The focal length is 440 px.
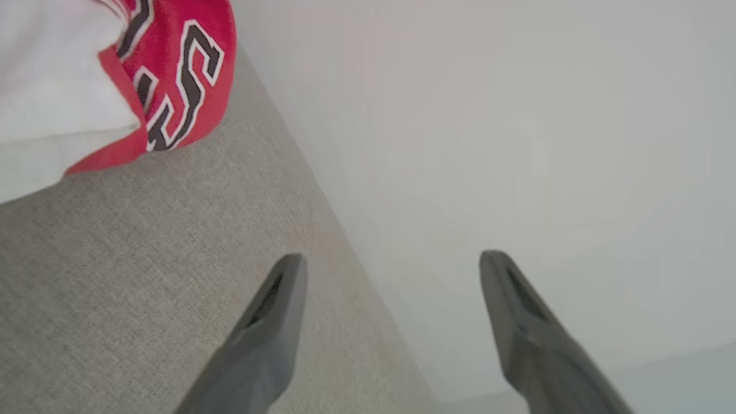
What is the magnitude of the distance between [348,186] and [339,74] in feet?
0.482

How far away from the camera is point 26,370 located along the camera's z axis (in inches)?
6.14

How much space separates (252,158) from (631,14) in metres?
0.411

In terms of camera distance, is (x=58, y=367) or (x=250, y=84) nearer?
(x=58, y=367)

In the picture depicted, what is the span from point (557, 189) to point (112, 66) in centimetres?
51.7

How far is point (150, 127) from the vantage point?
20.1 centimetres

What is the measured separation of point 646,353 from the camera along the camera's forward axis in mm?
705

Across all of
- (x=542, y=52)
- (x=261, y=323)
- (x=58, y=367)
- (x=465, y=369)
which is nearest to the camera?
(x=261, y=323)

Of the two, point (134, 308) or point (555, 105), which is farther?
point (555, 105)

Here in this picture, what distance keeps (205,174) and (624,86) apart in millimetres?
457

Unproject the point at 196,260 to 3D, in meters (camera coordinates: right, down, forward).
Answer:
(-0.091, 0.028, 0.240)

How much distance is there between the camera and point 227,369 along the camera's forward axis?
0.245 ft

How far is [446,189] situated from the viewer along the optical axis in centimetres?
57.0

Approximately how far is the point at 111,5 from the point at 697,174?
2.034ft

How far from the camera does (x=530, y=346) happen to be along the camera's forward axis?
76 mm

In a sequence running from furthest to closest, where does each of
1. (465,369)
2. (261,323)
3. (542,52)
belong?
(465,369), (542,52), (261,323)

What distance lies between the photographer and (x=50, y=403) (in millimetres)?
160

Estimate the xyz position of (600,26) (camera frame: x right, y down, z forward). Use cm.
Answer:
(24.7, -19.2, 44.5)

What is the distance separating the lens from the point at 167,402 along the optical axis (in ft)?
0.651

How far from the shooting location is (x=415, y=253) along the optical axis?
2.083 ft

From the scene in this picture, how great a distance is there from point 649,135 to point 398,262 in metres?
0.368

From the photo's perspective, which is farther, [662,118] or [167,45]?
[662,118]

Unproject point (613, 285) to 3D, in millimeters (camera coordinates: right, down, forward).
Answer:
(369, 119, 638)
